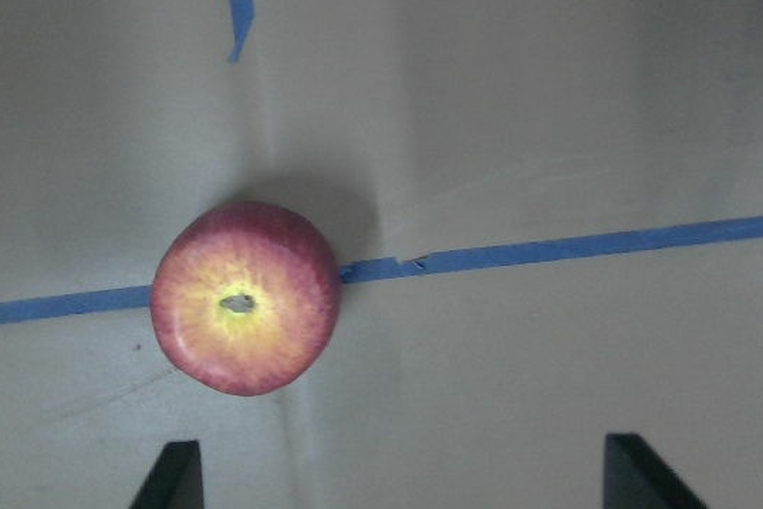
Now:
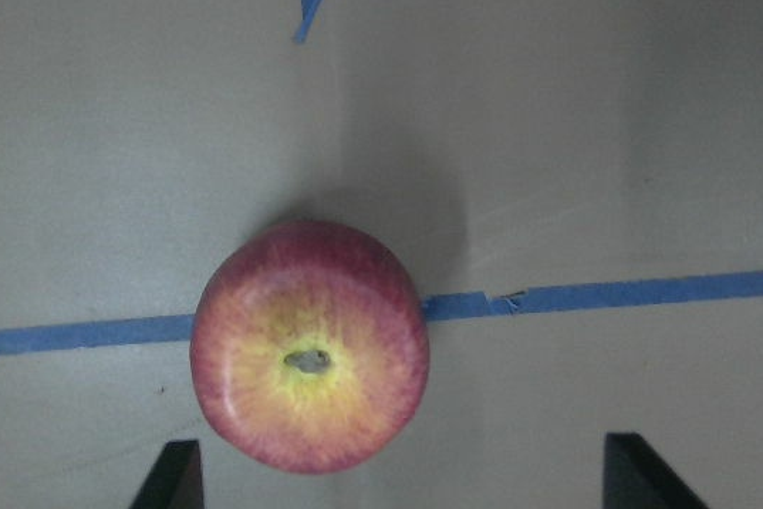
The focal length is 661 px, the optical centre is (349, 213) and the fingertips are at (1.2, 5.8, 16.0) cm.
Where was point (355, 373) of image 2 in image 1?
[274, 311]
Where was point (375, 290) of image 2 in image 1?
[286, 247]
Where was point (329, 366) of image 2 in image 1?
[254, 307]
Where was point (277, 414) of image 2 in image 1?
[215, 344]
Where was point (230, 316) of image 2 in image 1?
[176, 270]
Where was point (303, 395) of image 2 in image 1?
[234, 329]
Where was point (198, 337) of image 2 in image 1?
[154, 289]
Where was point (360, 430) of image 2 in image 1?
[279, 354]
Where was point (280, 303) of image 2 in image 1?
[213, 259]
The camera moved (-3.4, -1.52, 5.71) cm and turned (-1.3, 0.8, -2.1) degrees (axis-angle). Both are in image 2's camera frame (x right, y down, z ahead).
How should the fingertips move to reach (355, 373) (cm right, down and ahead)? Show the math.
In image 1: (274, 311)
Lens distortion: small
Without the rotation = (274, 311) rotated by (1.3, -0.8, 2.1) degrees = (262, 293)
Disparity in x = 262 − 355 = -93 px
Pixels from centre = 262 − 349 = -87 px
Depth = (focal length × move right − pixels from centre × move ahead) ÷ disparity = (661 × (-3.4) − (-87) × 5.71) ÷ (-93) = (-2247.4 − (-496.77)) ÷ (-93) = -1750.63 ÷ (-93) = 18.8 cm
Right of the camera = (x − centre x) × depth ÷ focal length = (355 − 349) × 18.8 ÷ 661 = 0.2 cm
Down from the camera = (y − centre y) × depth ÷ focal length = (373 − 213) × 18.8 ÷ 661 = 4.6 cm
From the fingertips = (right, down, depth) − fingertips = (0.2, 4.6, 18.8) − (1.2, 5.8, 16.0) = (-1.0, -1.2, 2.8) cm
Would closing now pinch that exact spot? no
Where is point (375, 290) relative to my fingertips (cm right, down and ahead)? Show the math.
In image 1: (286, 247)
Lens distortion: small
Without the rotation = (286, 247) rotated by (1.3, -0.8, 2.1) degrees = (276, 230)
Disparity in x = 276 − 375 = -99 px
Pixels from centre = 276 − 349 = -73 px
Depth = (focal length × move right − pixels from centre × move ahead) ÷ disparity = (661 × (-3.4) − (-73) × 5.71) ÷ (-99) = (-2247.4 − (-416.83)) ÷ (-99) = -1830.57 ÷ (-99) = 18.5 cm
Right of the camera = (x − centre x) × depth ÷ focal length = (375 − 349) × 18.5 ÷ 661 = 0.7 cm
Down from the camera = (y − centre y) × depth ÷ focal length = (290 − 213) × 18.5 ÷ 661 = 2.2 cm
From the fingertips = (right, down, depth) − fingertips = (0.7, 2.2, 18.5) − (1.2, 5.8, 16.0) = (-0.5, -3.6, 2.5) cm
Would closing now pinch that exact spot? no
